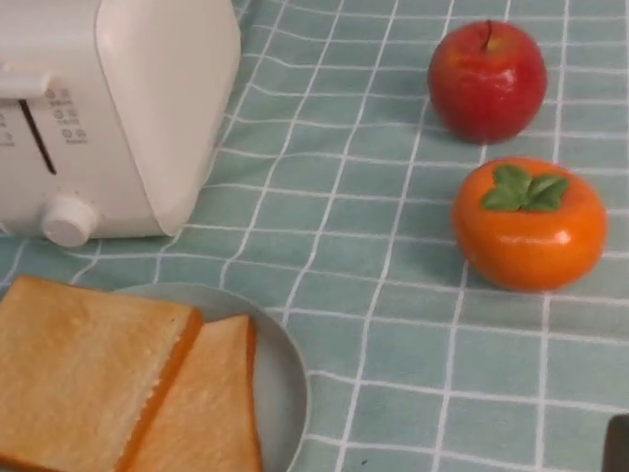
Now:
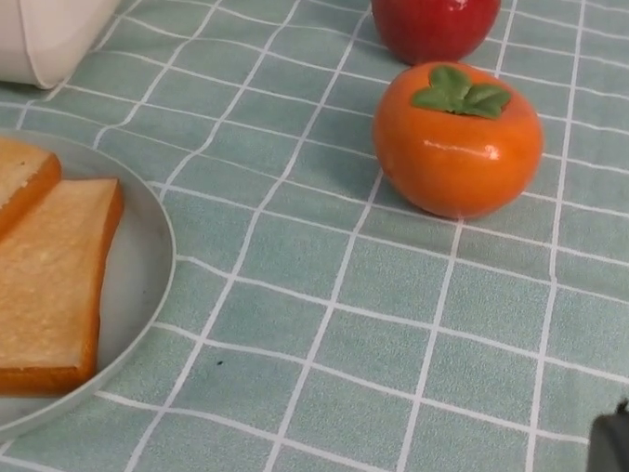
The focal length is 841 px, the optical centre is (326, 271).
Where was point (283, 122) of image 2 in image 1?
[373, 223]
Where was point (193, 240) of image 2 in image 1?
[318, 354]
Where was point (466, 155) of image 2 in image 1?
[539, 245]
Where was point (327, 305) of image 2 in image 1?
[443, 394]
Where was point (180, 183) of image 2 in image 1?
[297, 304]
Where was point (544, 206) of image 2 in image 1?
[622, 264]
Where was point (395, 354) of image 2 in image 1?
[510, 431]
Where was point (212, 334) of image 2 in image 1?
[352, 438]
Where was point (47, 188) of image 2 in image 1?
[194, 334]
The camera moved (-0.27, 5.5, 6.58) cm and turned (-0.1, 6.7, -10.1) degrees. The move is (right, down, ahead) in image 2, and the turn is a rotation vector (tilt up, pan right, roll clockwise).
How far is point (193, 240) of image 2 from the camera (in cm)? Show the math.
Match in image 1: (318, 354)
Lens distortion: small
With the camera's turn undone = (318, 354) rotated by (0.1, -6.7, 10.1) degrees = (205, 342)
Parallax in y = 342 - 240 = 102 px
Pixels from centre = 342 - 271 = 71 px
Depth = (focal length * move down - pixels from centre * move ahead) / parallax = (841 * 5.5 - 71 * 6.58) / 102 = (4625.5 - 467.18) / 102 = 4158.32 / 102 = 40.8 cm
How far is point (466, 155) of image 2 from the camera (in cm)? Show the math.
Match in image 1: (539, 245)
Lens distortion: small
With the camera's turn undone = (539, 245) rotated by (0.1, -6.7, 10.1) degrees = (439, 273)
Parallax in y = 273 - 155 = 118 px
Pixels from centre = 273 - 271 = 2 px
Depth = (focal length * move down - pixels from centre * move ahead) / parallax = (841 * 5.5 - 2 * 6.58) / 118 = (4625.5 - 13.16) / 118 = 4612.34 / 118 = 39.1 cm
